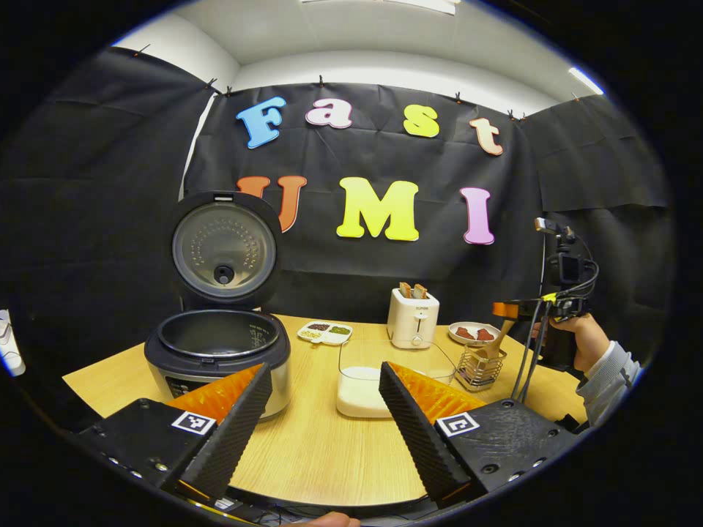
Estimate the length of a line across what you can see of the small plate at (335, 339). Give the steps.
True size ≈ 16.1 cm
Edges: (298, 330), (350, 334)
Size in pixels = sqrt((350 - 298)^2 + (334 - 330)^2) = 52 px
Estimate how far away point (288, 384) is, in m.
0.296
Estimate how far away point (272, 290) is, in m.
0.439
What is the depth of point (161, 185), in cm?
75.7
